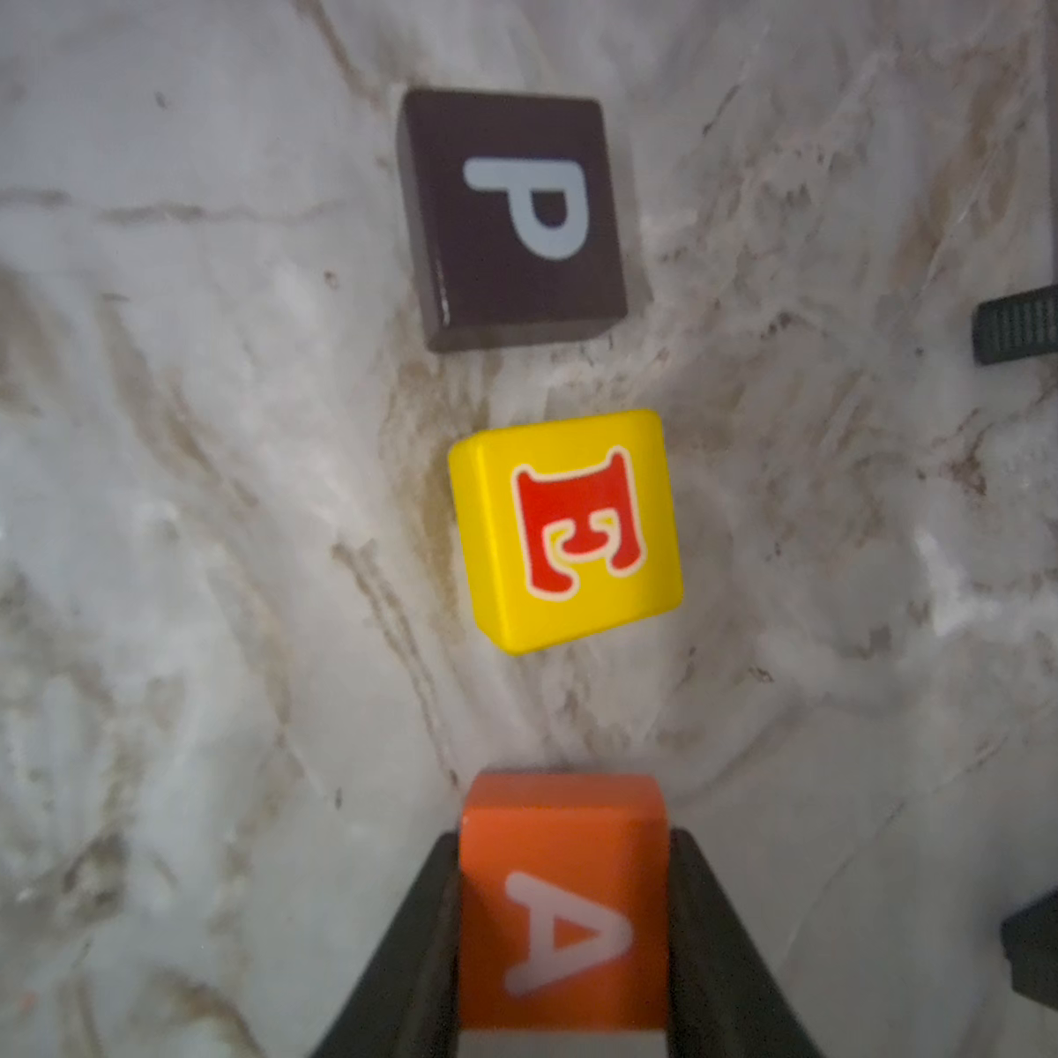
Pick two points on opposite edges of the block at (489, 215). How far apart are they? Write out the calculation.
Physical span: about 3.1 cm
Edges: (410, 225), (614, 200)
Span in the image = sqrt((614 - 410)^2 + (225 - 200)^2) = 206 px
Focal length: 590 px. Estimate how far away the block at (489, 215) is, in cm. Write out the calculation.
Depth = focal length * physical span / span in the image = 590 * 3.1 / 206 = 8.9 cm
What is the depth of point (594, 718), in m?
0.108
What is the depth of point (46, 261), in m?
0.079
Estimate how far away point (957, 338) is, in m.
0.138
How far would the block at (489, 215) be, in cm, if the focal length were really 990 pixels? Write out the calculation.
Depth = focal length * physical span / span in the image = 990 * 3.1 / 206 = 14.9 cm
